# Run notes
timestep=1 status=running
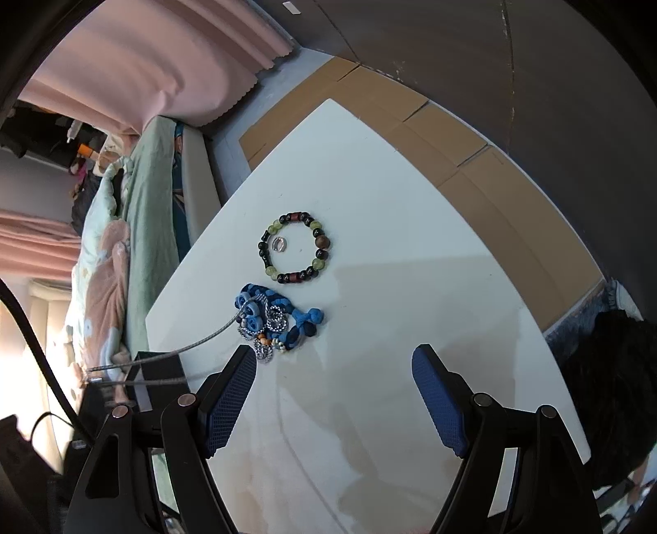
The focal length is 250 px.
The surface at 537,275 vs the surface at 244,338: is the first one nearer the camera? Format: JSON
{"result": false}
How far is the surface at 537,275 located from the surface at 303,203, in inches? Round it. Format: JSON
{"result_in": 20}
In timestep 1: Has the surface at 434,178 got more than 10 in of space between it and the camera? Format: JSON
{"result": true}
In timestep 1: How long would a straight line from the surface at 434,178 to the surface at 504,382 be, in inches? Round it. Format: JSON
{"result_in": 23}
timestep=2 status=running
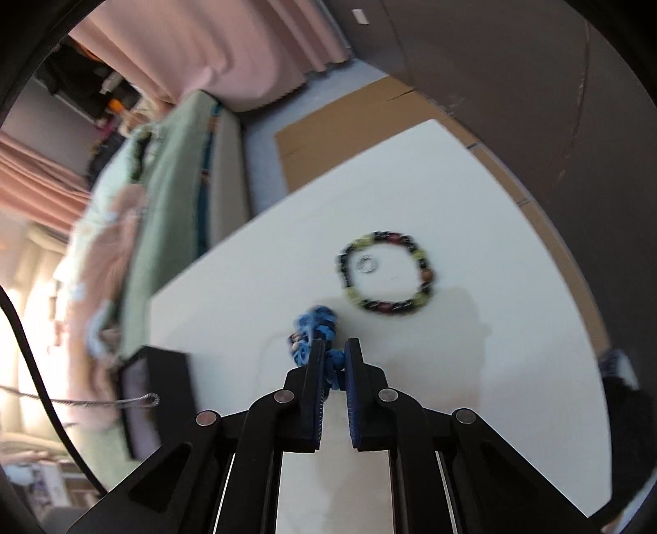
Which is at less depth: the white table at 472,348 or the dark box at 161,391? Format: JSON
{"result": "white table"}
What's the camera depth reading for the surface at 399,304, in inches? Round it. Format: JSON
{"result_in": 6}
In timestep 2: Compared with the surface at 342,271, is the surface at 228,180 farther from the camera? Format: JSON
{"result": true}
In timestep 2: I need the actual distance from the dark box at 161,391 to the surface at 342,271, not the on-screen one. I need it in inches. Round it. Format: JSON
{"result_in": 8}
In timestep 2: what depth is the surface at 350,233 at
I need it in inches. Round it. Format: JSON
{"result_in": 7}
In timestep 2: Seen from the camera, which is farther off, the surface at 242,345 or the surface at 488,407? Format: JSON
{"result": "surface at 242,345"}
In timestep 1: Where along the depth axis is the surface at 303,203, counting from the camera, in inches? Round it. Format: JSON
{"result_in": 8}
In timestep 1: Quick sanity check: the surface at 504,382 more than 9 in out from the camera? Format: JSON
{"result": false}
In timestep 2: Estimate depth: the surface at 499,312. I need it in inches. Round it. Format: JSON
{"result_in": 5}
